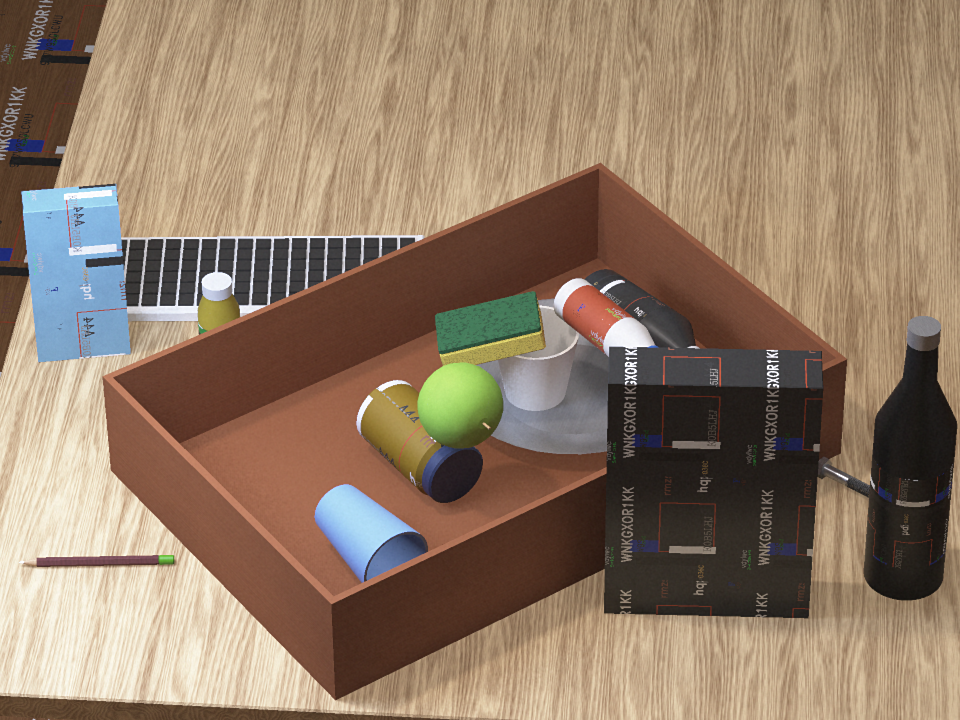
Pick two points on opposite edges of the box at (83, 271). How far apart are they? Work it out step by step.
Actual size ≈ 9.4 cm
Edge pixels: (29, 276), (123, 268)
Size in the image = √((123 − 29)² + (276 − 268)²) = 94 px
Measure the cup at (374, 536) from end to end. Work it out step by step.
Actual size ≈ 9.4 cm
Edge pixels: (336, 487), (396, 565)
Size in the image = √((396 − 336)² + (565 − 487)²) = 98 px
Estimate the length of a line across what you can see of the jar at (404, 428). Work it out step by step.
Actual size ≈ 13.8 cm
Edge pixels: (369, 394), (468, 490)
Size in the image = √((468 − 369)² + (490 − 394)²) = 138 px
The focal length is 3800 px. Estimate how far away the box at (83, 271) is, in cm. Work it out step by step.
Depth = focal length × actual size / size in the image = 3800 × 9.4 / 94 = 380.0 cm
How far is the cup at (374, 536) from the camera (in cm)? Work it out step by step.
Depth = focal length × actual size / size in the image = 3800 × 9.4 / 98 = 364.5 cm
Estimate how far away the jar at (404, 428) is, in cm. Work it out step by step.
Depth = focal length × actual size / size in the image = 3800 × 13.8 / 138 = 380.0 cm
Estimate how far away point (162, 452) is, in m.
3.62
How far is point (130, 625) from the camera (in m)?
3.58
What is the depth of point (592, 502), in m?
3.57
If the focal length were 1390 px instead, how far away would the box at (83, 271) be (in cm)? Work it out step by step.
Depth = focal length × actual size / size in the image = 1390 × 9.4 / 94 = 139.0 cm
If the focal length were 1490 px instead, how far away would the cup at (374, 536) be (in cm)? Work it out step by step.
Depth = focal length × actual size / size in the image = 1490 × 9.4 / 98 = 142.9 cm
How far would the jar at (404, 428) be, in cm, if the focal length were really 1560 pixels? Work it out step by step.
Depth = focal length × actual size / size in the image = 1560 × 13.8 / 138 = 156.0 cm
